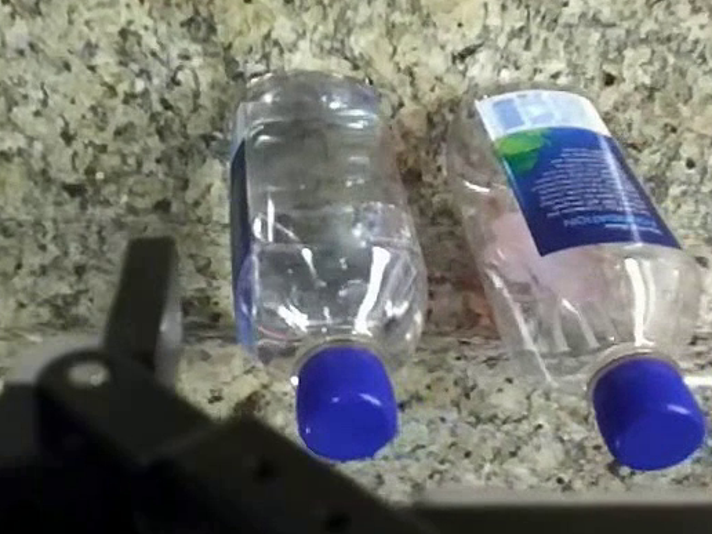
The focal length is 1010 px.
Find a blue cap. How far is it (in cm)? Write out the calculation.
Position in the image: (347, 409)
Endpoints: (295, 402), (395, 402)
Span in the image = 395 − 295 = 100 px
Real span ≈ 3.0 cm
Distance from the camera = focal length × real span ÷ span in the image = 1010 × 3.0 ÷ 100 = 30.3 cm
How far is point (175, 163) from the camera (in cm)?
45.0
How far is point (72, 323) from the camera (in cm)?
39.5
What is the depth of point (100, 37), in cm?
41.5
